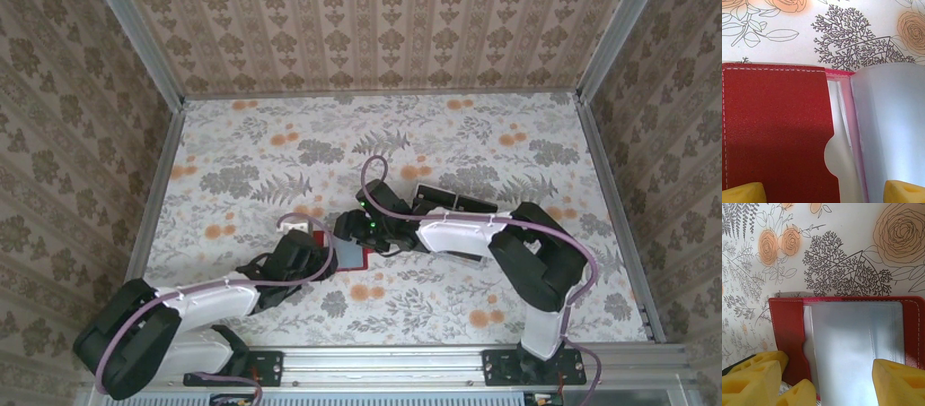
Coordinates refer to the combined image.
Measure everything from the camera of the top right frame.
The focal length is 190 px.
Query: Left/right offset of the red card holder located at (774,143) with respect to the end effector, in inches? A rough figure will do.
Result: 1 inch to the left
